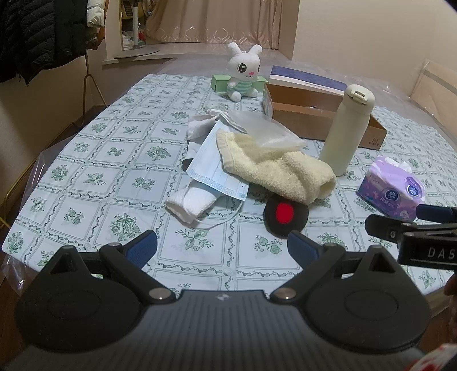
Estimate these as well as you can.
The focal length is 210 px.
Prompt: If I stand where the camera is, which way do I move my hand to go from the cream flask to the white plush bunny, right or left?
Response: Left.

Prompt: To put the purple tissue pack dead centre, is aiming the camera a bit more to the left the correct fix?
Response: No.

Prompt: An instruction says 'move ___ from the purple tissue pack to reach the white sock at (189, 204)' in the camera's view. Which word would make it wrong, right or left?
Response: Right.

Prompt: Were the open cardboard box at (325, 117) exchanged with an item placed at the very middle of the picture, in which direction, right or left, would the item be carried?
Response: Right.

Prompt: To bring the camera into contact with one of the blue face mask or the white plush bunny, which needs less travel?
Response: The blue face mask.

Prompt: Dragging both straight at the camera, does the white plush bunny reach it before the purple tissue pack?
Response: No.

